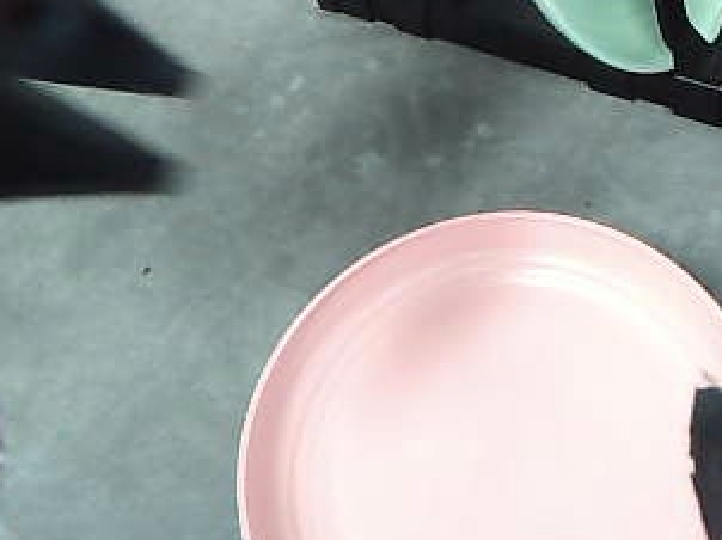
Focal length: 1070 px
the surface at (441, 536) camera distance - 0.426 meters
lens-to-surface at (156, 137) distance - 0.619 meters
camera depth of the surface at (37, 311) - 0.571 meters
